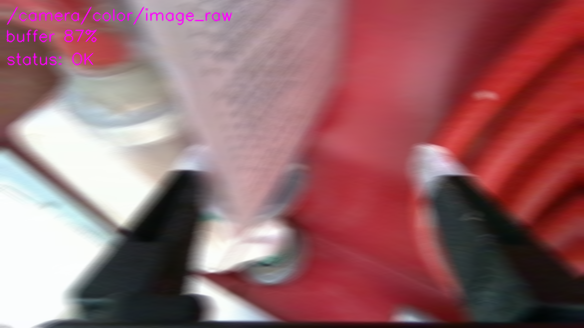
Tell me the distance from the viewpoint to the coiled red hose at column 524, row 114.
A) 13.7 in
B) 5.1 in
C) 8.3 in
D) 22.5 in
B
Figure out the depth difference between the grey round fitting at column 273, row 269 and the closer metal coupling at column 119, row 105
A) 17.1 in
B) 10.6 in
B
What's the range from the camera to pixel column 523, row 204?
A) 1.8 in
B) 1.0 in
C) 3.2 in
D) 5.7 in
D
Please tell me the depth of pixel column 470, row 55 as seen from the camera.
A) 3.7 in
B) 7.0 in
B
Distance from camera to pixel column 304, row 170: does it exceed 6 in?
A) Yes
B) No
A
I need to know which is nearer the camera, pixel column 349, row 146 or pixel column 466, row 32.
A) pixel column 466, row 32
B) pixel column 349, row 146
A
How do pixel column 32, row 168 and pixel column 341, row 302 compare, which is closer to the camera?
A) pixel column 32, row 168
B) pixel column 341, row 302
A
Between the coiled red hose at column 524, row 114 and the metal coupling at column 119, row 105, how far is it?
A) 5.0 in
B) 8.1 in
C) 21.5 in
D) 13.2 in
B
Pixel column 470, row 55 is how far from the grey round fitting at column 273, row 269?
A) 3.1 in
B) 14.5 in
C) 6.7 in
B
